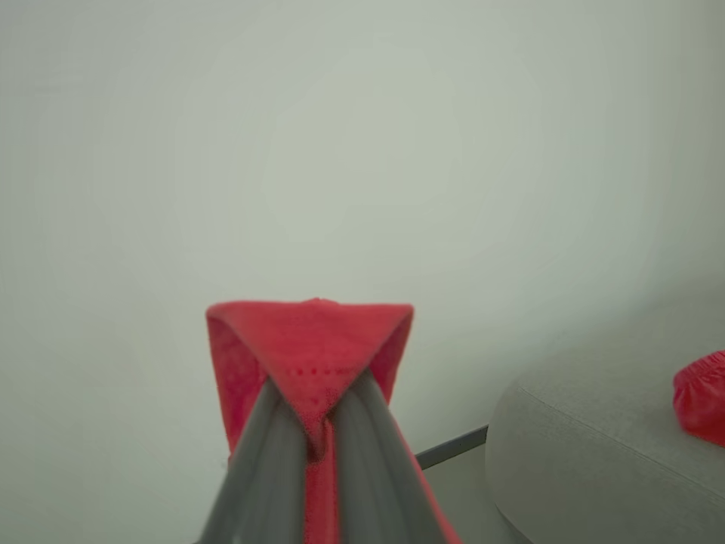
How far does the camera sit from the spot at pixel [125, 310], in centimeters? About 58.9 centimeters.
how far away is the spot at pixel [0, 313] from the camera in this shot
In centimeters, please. About 51.3 centimeters.
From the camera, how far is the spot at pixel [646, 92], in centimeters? About 99.6 centimeters.
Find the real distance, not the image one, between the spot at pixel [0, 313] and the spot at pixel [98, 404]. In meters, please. About 0.218 meters.
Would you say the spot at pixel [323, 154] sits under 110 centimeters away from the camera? Yes.
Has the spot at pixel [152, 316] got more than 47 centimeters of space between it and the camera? Yes.
